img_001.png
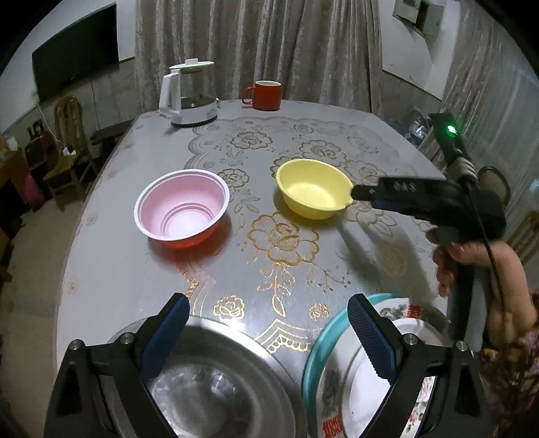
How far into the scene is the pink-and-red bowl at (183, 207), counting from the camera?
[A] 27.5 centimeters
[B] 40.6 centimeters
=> A
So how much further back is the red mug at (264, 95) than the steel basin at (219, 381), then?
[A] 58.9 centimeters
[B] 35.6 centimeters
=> B
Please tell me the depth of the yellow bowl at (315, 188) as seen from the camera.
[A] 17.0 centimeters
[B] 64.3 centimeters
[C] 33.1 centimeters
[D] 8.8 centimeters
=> C
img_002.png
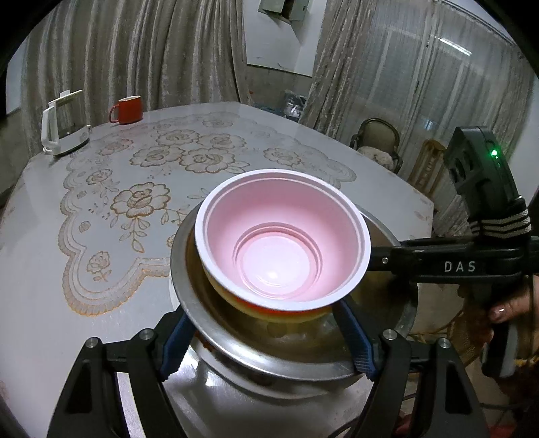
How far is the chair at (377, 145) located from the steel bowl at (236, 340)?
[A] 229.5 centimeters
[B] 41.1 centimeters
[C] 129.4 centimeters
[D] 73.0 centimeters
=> A
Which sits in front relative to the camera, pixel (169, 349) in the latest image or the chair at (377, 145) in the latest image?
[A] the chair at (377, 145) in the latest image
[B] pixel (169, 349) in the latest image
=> B
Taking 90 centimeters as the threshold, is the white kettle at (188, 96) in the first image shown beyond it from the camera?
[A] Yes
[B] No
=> B
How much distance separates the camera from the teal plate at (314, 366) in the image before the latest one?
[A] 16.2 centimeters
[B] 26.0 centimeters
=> A
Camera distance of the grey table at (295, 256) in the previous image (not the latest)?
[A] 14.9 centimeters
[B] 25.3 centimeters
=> B
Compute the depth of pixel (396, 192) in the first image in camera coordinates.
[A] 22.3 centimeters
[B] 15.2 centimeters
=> B
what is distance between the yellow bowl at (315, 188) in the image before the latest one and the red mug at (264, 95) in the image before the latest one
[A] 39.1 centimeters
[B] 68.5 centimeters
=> A
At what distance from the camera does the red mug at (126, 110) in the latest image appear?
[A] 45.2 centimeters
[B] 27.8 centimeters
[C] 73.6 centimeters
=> A
